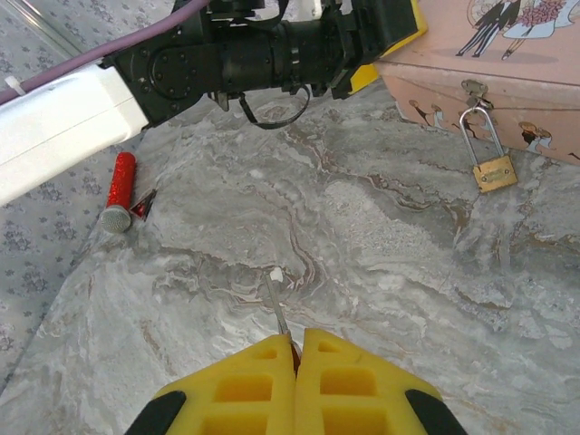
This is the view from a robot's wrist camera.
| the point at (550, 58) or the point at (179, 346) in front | The point at (550, 58). |
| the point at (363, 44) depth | 30.2 cm. |
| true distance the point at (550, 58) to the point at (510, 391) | 23.0 cm. |
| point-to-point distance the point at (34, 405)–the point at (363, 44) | 66.4 cm. |
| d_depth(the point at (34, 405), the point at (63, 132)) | 28.6 cm. |
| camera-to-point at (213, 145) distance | 64.0 cm. |
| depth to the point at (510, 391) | 23.3 cm. |
